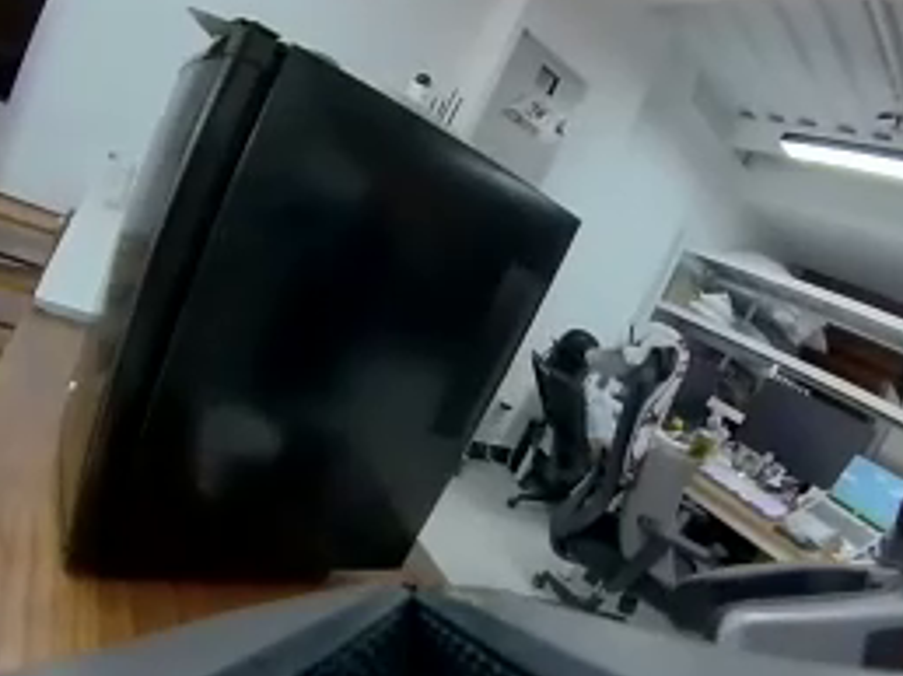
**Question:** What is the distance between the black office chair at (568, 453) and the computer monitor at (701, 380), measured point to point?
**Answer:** 1281 millimeters

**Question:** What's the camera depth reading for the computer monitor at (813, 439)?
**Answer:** 2139 millimeters

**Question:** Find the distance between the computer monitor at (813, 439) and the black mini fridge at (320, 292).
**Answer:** 2748 millimeters

